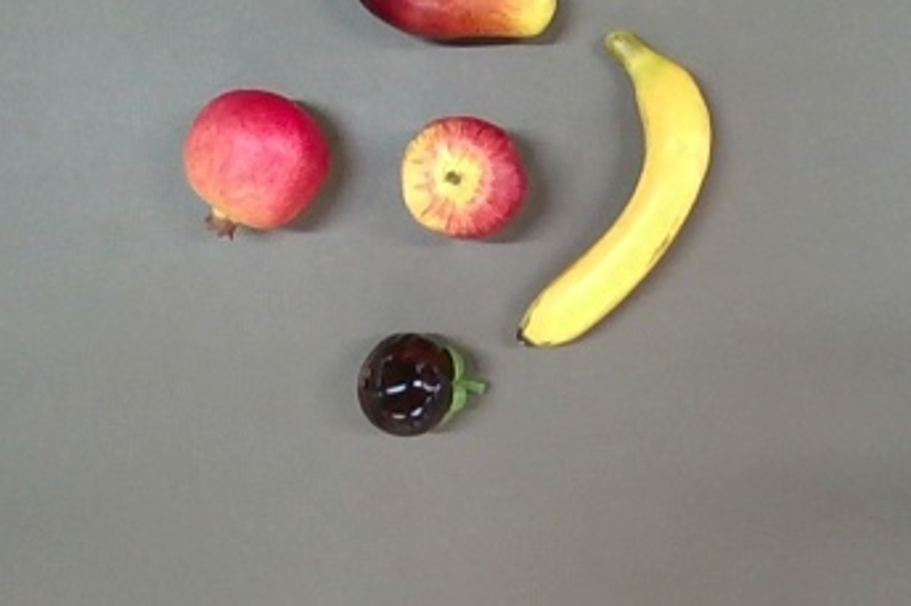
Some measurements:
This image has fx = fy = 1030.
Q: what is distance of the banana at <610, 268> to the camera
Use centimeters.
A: 59.9 centimeters
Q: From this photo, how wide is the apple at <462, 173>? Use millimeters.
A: 67 millimeters
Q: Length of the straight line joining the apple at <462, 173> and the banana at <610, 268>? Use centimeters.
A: 10.2 centimeters
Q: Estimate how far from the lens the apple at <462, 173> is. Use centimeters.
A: 56.6 centimeters
